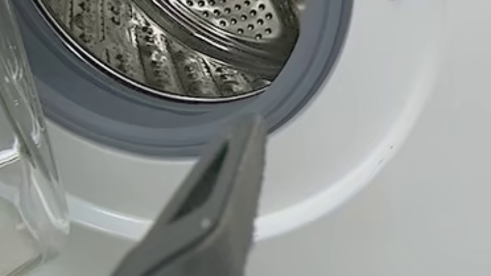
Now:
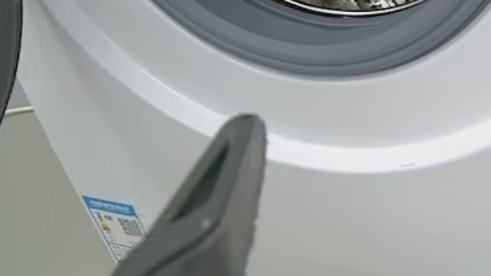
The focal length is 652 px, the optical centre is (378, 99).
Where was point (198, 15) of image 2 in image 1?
[56, 101]
